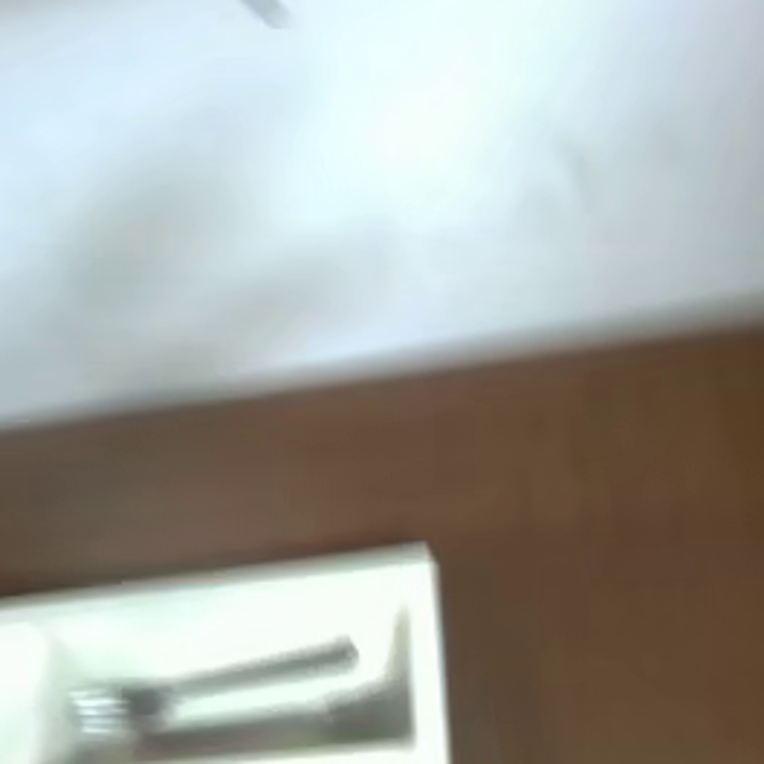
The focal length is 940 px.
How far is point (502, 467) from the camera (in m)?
0.67
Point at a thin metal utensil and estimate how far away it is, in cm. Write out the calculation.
Position in the image: (114, 707)
Endpoints: (77, 715), (353, 665)
Size in pixels = sqrt((353 - 77)**2 + (715 - 665)**2) = 280 px
Real size ~ 18.6 cm
Distance from the camera = focal length * real size / size in pixels = 940 * 18.6 / 280 = 62.4 cm
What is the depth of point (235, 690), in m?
0.61
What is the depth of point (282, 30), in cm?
49.6
